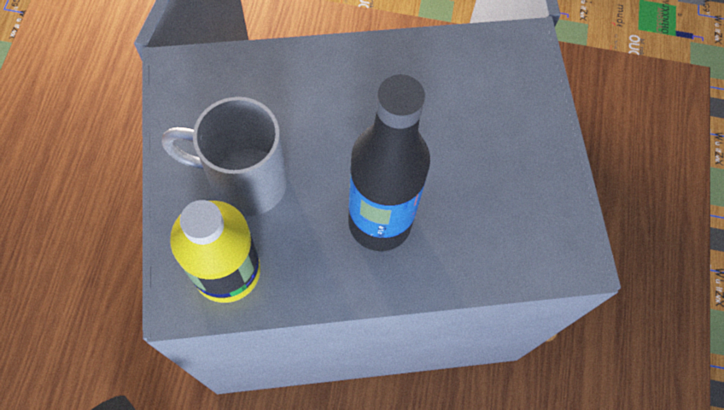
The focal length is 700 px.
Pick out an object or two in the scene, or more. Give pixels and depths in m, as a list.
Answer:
- bottle (388,167): 0.500 m
- mug (236,147): 0.669 m

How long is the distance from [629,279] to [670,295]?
0.063 meters

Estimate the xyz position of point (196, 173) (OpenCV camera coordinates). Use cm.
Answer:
(-15.7, -3.0, 67.1)

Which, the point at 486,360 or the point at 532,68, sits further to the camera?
the point at 486,360

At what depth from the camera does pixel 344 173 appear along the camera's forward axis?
2.219 feet

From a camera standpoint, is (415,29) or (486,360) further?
(486,360)

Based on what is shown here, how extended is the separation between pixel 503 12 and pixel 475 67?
233 mm

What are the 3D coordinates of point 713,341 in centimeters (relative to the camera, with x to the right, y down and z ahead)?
(85.8, 33.2, 171.9)

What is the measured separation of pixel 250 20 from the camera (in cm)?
120.0

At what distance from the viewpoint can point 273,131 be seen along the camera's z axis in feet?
2.005

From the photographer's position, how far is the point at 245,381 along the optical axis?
0.892 m

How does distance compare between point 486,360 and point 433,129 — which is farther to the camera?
point 486,360

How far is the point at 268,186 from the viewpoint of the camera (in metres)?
0.615

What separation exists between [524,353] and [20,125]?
842mm

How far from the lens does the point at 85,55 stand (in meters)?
1.164

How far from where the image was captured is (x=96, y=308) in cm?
101.1

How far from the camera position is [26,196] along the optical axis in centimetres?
107.0

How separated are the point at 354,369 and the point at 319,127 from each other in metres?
0.357
